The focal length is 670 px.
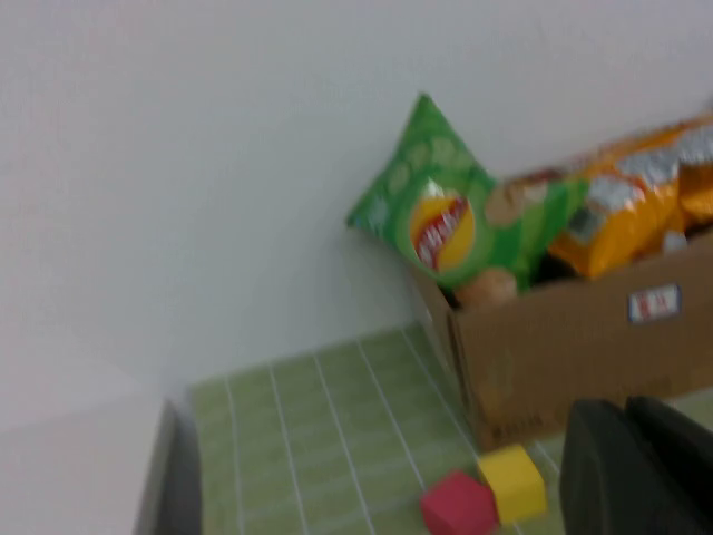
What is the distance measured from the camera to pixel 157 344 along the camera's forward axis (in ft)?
2.330

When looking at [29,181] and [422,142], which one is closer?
[422,142]

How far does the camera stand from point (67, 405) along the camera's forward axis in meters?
0.733

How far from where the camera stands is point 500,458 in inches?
19.38

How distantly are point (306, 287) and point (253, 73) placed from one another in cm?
22.3

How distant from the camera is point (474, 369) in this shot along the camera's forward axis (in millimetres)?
488

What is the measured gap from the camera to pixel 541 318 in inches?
18.63

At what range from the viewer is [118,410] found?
2.413 ft

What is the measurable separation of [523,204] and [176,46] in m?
0.326

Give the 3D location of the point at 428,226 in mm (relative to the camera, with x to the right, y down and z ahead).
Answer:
(55, -36, 493)

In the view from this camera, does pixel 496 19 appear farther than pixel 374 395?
No

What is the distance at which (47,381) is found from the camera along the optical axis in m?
0.716

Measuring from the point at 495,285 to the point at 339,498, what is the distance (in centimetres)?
21.8

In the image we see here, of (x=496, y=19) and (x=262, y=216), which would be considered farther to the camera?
(x=262, y=216)

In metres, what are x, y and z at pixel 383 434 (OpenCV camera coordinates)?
(0.027, 0.141, 0.600)

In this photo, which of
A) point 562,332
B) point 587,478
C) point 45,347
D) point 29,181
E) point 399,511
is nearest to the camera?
point 587,478

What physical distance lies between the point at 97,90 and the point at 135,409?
33.7cm

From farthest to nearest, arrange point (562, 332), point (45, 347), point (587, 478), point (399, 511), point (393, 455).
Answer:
point (45, 347) > point (393, 455) > point (399, 511) > point (562, 332) > point (587, 478)

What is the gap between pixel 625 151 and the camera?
0.508 m

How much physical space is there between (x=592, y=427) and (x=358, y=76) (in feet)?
1.776

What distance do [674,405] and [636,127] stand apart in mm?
272

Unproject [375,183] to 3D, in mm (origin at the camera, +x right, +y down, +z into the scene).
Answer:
(20, -80, 580)

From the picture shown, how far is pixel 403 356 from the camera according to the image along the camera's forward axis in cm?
69.5
